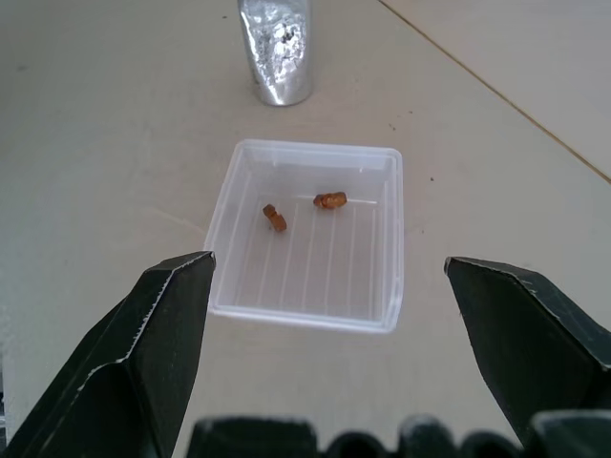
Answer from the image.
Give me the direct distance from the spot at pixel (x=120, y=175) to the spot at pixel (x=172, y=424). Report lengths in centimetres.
27.3

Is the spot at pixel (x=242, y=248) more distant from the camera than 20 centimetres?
Yes

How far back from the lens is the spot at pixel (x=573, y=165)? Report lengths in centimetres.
28.9

